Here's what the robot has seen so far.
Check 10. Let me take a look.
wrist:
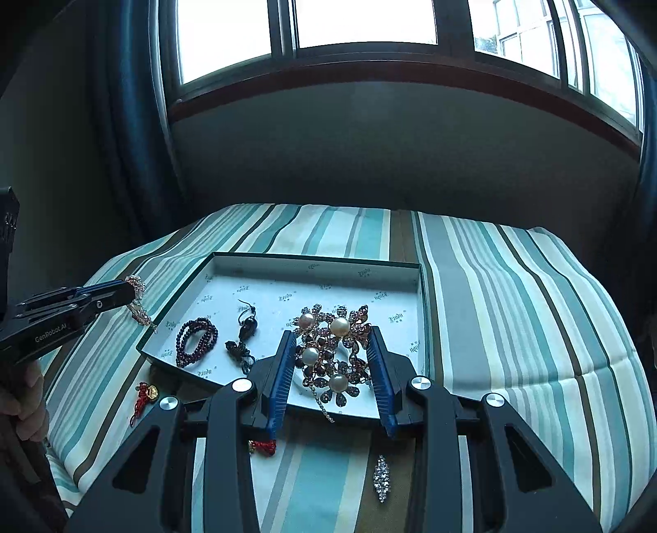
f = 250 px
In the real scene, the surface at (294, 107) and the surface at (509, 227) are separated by 70.4 cm, point to point.
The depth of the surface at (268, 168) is 80.7 cm.
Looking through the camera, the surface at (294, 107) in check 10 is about 65.9 cm away.
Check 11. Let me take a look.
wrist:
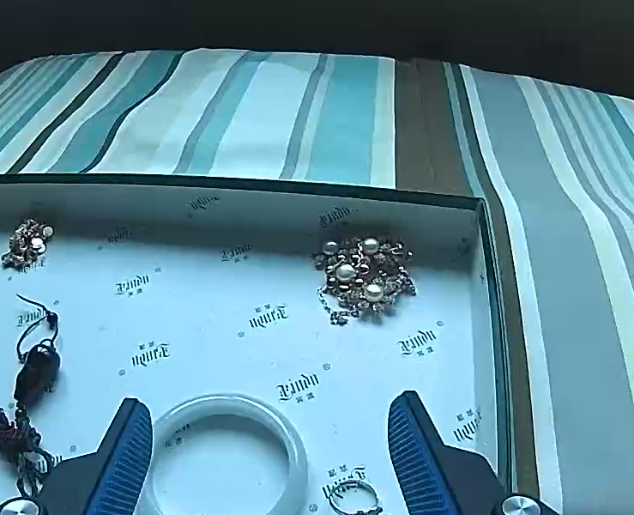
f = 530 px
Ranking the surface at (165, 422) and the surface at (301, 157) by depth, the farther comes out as the surface at (301, 157).
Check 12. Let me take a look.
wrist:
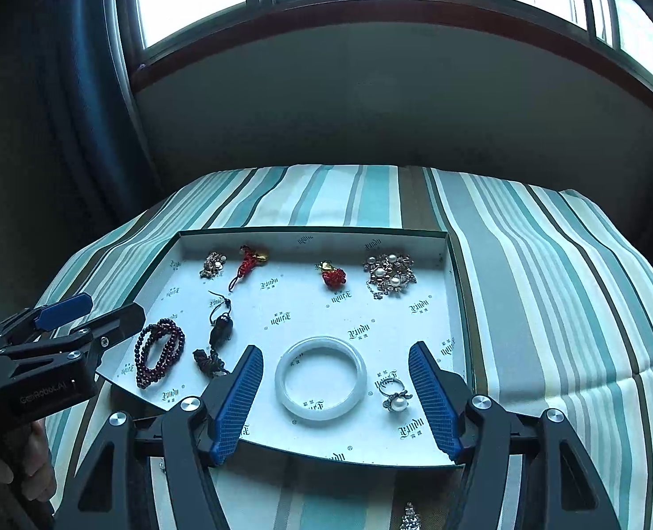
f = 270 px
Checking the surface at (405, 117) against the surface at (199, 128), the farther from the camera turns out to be the surface at (199, 128).
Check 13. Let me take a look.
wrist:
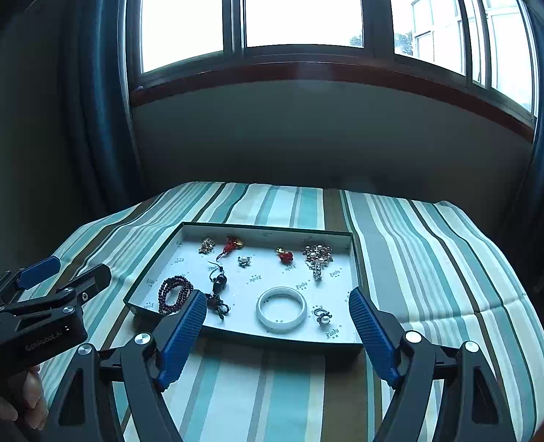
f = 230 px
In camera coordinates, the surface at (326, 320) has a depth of 26.0 cm.
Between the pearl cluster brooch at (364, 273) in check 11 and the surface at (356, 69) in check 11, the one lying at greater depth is the surface at (356, 69) in check 11.
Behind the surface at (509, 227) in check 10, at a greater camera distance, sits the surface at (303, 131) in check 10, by 20.9 cm.
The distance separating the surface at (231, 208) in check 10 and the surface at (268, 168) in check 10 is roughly 23.8 cm.
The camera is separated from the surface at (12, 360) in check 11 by 23.5 cm.
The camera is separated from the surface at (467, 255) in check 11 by 27.6 cm.
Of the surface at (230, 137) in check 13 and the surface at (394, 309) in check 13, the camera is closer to the surface at (394, 309) in check 13.
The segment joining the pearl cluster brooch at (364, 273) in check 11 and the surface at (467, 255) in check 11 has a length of 6.0 cm.
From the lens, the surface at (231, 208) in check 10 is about 67.3 cm away.
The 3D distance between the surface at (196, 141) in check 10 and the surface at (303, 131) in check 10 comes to 45.1 cm.
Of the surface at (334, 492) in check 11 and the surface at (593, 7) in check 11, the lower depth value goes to the surface at (334, 492) in check 11.
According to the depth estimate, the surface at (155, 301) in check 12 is 28.2 cm from the camera.
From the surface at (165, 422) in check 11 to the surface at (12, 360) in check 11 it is 10.0 cm.
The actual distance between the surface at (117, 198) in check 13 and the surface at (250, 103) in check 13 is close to 68.1 cm.
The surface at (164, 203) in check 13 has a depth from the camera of 63.3 cm.
